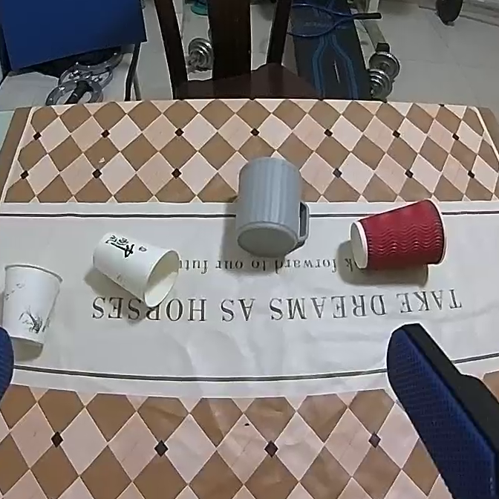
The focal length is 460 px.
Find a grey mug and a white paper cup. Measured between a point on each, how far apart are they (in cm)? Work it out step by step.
Grey mug: at (271, 206), depth ≈ 54.0 cm
White paper cup: at (136, 263), depth ≈ 51.1 cm
Gap in the image plane ≈ 17.0 cm
Depth gap = 54.0 - 51.1 = 2.9 cm
Distance = √(gap in the image plane² + depth gap²) = √(17.0² + 2.9²) = 17.2 cm
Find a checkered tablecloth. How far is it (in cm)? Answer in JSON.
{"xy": [253, 439], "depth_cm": 44.4}
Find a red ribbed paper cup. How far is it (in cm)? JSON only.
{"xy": [398, 235], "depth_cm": 51.4}
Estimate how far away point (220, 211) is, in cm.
62.6
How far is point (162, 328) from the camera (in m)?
0.53
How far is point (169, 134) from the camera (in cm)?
71.5
